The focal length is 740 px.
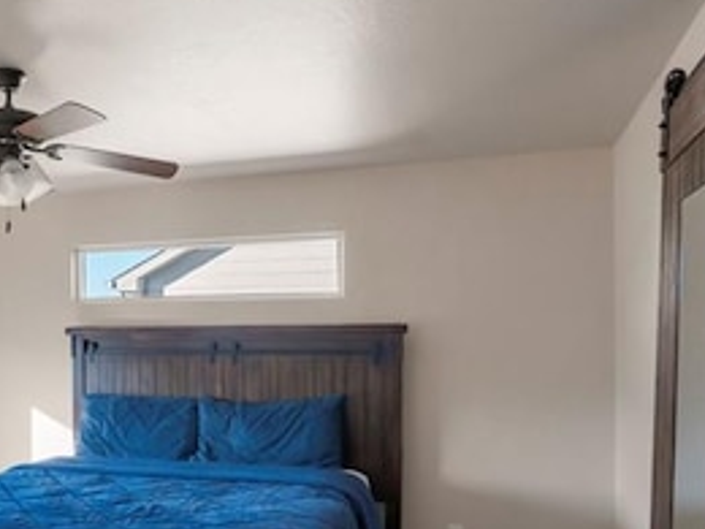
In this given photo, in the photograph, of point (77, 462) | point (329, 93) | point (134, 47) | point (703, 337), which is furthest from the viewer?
point (77, 462)

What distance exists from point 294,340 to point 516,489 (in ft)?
4.59

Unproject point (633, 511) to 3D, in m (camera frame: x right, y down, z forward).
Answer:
(1.19, 1.10, 3.46)

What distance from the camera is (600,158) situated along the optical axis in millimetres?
4152

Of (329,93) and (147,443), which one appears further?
(147,443)

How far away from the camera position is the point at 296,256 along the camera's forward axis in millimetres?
4449

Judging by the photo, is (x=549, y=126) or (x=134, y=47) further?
(x=549, y=126)

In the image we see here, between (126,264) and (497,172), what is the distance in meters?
2.24

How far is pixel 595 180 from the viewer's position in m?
4.14

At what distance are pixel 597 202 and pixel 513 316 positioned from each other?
68 centimetres

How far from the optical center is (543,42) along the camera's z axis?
9.08 ft

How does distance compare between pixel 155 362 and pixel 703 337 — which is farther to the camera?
pixel 155 362

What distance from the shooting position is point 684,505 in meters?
2.17

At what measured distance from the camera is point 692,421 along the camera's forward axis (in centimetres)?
217

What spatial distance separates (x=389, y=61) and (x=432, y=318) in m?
1.73

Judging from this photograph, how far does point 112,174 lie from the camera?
4195 millimetres

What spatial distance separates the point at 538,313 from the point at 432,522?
1.23 metres

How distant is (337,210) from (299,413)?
46.9 inches

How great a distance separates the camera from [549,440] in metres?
4.01

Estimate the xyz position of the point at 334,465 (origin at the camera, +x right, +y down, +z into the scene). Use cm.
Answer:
(-11, 105, 380)

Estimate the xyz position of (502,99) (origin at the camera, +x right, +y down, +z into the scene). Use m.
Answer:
(0.56, -0.64, 3.32)

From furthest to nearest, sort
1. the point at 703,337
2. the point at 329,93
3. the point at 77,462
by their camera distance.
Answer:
the point at 77,462 > the point at 329,93 > the point at 703,337

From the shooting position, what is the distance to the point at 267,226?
4418 millimetres
